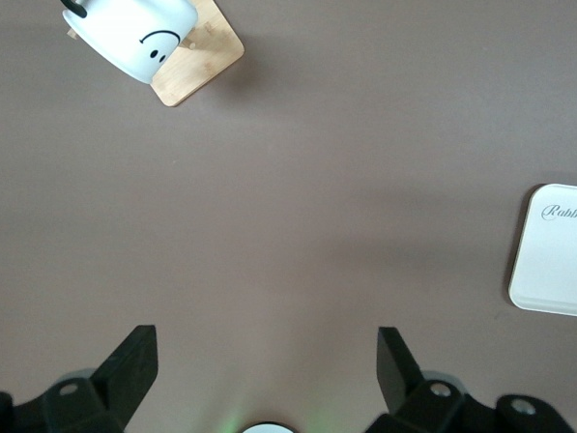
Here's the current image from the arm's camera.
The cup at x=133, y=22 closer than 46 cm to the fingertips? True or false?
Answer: True
